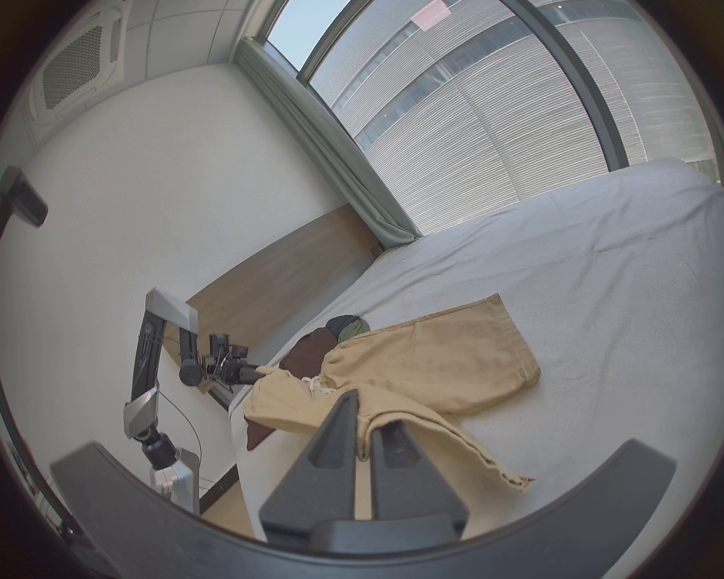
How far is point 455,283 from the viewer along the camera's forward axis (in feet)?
1.769

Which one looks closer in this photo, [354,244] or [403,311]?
[403,311]

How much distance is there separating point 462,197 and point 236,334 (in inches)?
58.67

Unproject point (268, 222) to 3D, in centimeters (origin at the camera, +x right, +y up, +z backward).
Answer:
(-56.3, 41.4, -109.4)

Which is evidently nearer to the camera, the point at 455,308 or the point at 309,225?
the point at 455,308

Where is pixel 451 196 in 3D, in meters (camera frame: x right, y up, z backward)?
(0.573, 0.588, -1.090)

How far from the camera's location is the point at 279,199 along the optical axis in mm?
1156

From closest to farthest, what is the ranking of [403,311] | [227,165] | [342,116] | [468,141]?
[403,311], [468,141], [227,165], [342,116]

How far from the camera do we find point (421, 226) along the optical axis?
4.328 ft

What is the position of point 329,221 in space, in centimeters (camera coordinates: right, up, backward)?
(-21.3, 47.6, -131.2)

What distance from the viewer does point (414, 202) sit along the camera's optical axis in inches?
49.14

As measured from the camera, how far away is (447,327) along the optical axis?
1.320ft

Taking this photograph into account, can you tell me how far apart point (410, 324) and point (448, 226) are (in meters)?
0.997

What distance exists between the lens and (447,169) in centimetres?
100.8

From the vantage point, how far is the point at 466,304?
42.0 centimetres

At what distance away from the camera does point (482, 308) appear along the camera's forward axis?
0.377 m

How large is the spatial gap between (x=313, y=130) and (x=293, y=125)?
0.188 meters

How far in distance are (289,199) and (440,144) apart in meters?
1.014

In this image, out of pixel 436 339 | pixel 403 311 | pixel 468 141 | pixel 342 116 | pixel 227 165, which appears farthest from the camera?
pixel 342 116

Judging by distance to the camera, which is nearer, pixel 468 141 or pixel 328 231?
pixel 468 141

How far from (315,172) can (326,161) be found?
14.8cm

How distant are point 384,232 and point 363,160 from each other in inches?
20.08

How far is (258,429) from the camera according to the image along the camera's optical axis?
0.446 metres
